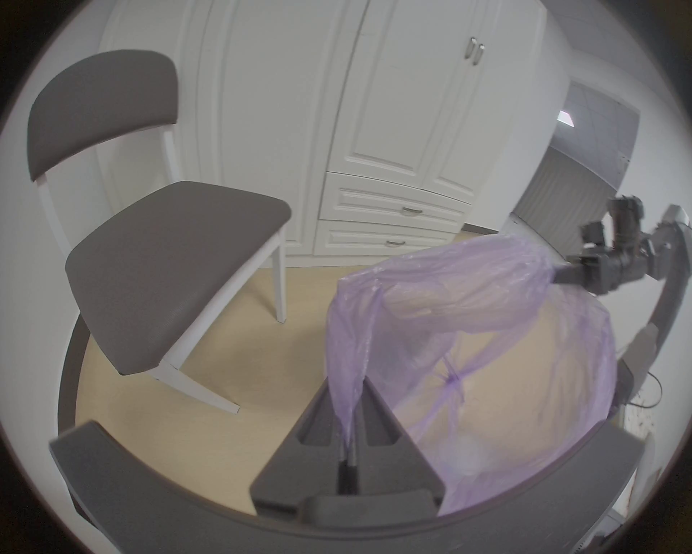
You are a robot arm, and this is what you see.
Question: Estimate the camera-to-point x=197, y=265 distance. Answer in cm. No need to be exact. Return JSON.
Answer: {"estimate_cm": 20}

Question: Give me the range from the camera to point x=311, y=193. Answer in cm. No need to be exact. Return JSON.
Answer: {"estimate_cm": 61}

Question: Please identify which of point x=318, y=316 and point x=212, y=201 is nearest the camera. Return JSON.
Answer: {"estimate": "point x=212, y=201"}

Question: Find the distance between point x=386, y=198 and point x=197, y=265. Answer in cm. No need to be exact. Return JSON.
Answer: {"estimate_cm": 67}

